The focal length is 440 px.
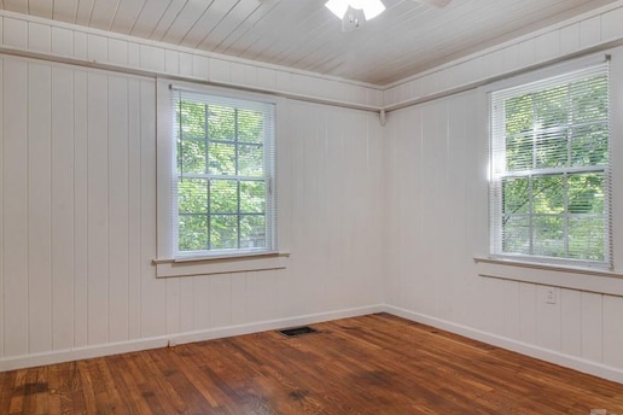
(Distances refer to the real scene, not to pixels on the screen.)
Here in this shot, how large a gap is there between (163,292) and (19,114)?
174 centimetres

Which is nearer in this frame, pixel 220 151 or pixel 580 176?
pixel 580 176

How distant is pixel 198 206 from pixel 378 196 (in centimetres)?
210

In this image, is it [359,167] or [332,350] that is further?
[359,167]

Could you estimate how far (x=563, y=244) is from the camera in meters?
3.30

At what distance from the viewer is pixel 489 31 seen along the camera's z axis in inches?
140

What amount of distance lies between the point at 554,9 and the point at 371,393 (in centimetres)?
296

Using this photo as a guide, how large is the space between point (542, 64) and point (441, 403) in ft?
8.67

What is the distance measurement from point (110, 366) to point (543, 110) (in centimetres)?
391

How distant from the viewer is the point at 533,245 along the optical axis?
3.53 meters

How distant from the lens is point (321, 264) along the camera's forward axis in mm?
4703

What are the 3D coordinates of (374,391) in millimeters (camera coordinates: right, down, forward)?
(414, 1202, 2815)

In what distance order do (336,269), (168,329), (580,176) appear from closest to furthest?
(580,176)
(168,329)
(336,269)

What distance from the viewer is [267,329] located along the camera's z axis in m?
4.32

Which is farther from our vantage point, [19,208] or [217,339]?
[217,339]

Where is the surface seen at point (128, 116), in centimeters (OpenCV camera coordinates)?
(-151, -75, 374)

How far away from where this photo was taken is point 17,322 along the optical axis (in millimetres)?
3319

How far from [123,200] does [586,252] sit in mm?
3629

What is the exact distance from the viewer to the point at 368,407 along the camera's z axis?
8.48 feet

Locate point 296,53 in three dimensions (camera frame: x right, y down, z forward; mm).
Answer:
(-135, -1416, 4115)

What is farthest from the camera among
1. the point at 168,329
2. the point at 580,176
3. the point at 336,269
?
the point at 336,269

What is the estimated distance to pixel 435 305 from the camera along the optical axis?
4.40 m

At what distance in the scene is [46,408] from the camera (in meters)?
2.64
